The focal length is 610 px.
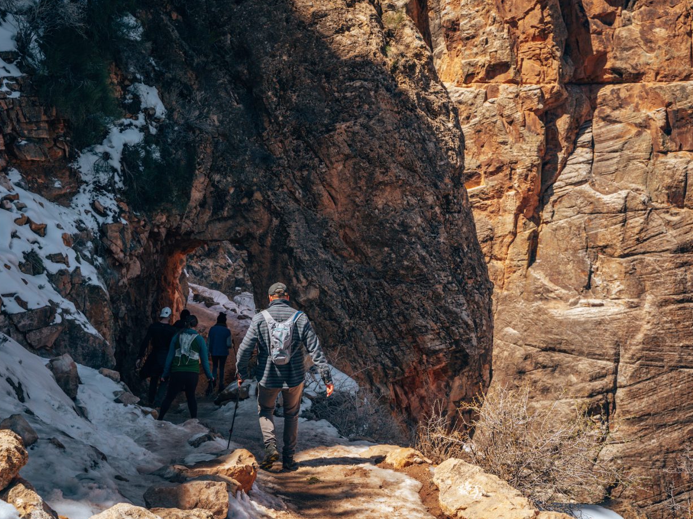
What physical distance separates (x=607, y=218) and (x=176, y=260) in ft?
57.1

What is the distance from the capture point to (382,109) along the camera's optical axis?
386 inches

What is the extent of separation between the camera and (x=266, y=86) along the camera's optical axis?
10.2 m

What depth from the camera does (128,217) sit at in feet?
29.9

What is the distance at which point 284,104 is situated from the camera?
10144mm

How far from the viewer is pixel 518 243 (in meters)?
23.8

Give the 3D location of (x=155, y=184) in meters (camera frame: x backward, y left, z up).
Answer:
(-9.49, 3.04, 1.19)

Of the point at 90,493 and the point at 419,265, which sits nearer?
the point at 90,493

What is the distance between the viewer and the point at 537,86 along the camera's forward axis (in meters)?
23.4

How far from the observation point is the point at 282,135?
10.2 meters

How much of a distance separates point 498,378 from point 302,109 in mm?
16002

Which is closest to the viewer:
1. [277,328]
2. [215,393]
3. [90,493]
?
[90,493]

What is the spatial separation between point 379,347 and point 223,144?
4328mm

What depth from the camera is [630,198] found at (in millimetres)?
23207

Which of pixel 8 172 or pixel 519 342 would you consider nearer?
pixel 8 172

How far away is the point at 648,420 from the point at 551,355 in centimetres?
388

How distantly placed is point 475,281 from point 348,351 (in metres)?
2.51

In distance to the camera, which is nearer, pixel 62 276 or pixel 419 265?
pixel 62 276

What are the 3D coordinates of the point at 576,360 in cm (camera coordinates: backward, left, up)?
(-2252, -841, -369)

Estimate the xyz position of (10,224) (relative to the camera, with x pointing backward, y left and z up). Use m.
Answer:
(-7.12, 4.02, 0.43)

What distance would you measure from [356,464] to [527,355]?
18375 mm

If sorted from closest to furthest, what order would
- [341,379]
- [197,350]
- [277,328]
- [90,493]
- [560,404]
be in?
[90,493]
[277,328]
[197,350]
[341,379]
[560,404]

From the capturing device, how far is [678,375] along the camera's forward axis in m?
22.0
